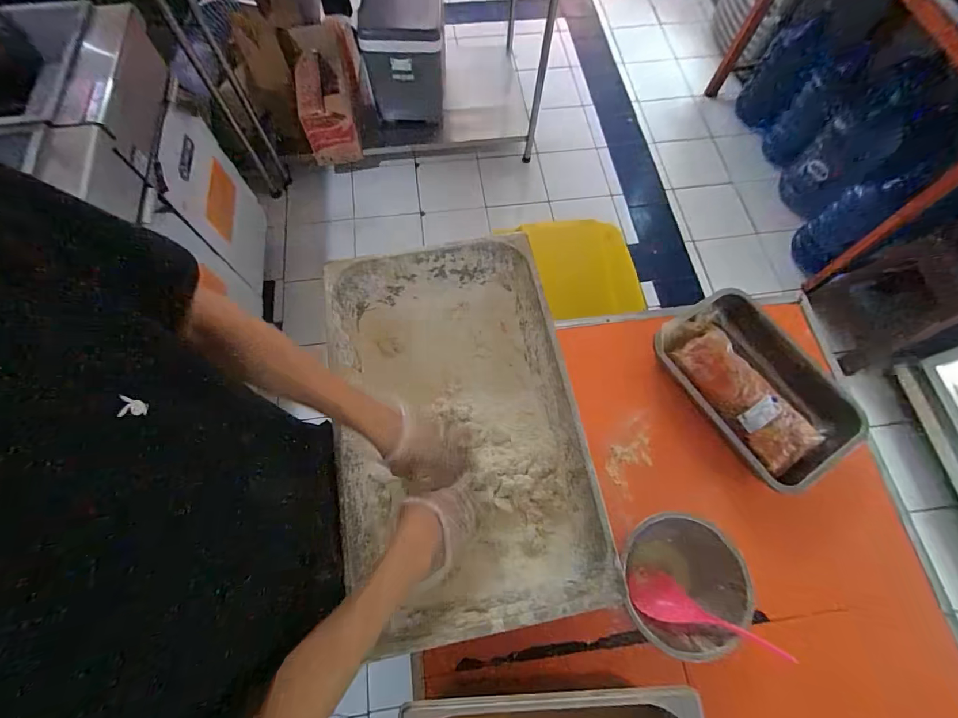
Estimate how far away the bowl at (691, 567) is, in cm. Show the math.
Endpoints: (686, 514), (686, 661)
True span: about 20.3 cm
Apparent span = 661 - 514 = 147 px
Focal length: about 400 px
Depth = focal length * true span / apparent span = 400 * 20.3 / 147 = 55.2 cm
